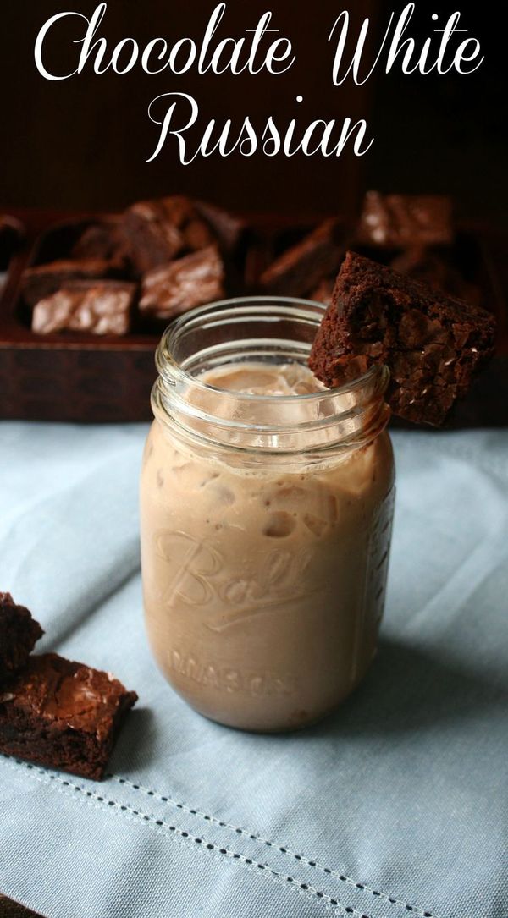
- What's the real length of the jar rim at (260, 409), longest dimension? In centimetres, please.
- about 7.2 centimeters
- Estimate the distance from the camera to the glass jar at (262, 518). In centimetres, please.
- about 45.9 centimeters
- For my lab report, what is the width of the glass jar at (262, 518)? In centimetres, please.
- about 7.6 centimeters
